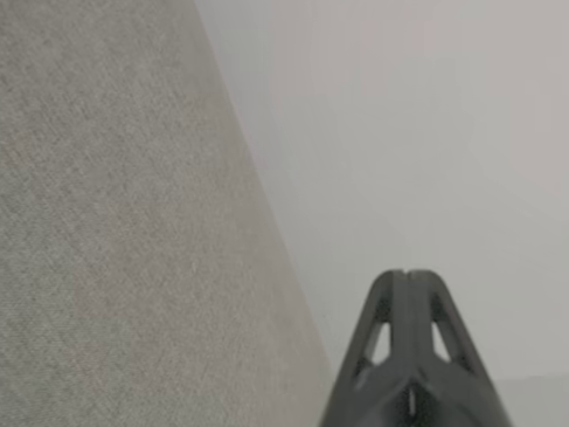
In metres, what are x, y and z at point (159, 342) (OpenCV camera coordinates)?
(-0.051, 0.054, 0.259)

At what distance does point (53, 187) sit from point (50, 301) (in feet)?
0.13

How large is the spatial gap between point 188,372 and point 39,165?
11.4cm

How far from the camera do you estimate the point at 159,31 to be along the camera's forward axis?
29.9cm

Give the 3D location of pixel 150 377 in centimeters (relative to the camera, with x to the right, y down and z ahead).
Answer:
(-5.3, 6.6, 25.0)

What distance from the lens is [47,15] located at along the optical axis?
229 mm

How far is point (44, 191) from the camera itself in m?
0.21

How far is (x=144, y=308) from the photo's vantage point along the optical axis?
0.831 feet

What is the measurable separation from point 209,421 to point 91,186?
12.5cm

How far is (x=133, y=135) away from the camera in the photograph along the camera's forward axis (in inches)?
10.46

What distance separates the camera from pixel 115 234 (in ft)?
0.80

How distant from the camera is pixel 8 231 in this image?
20.0cm

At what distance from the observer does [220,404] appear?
0.29 metres

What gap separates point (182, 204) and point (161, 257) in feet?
0.11

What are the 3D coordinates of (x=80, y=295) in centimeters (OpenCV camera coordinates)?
(-7.1, 2.9, 22.3)

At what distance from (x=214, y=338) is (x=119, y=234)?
8.1cm

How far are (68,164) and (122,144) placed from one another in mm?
34

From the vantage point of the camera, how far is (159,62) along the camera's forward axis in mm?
293
